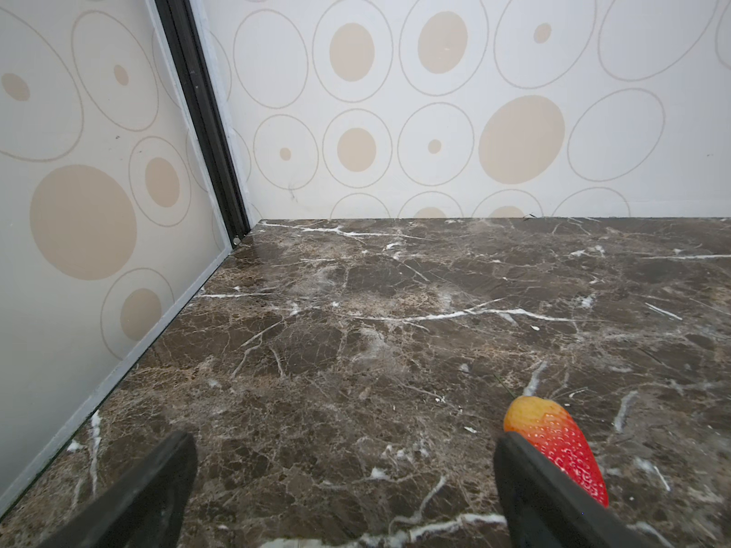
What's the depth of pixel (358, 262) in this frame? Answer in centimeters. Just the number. 38.9
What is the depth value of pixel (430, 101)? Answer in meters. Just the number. 0.418
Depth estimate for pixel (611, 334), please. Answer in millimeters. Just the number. 279
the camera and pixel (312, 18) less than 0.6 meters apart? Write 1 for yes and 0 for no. 1
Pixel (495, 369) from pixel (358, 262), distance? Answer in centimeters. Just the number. 19.5
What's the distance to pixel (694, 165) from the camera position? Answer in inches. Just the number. 16.8
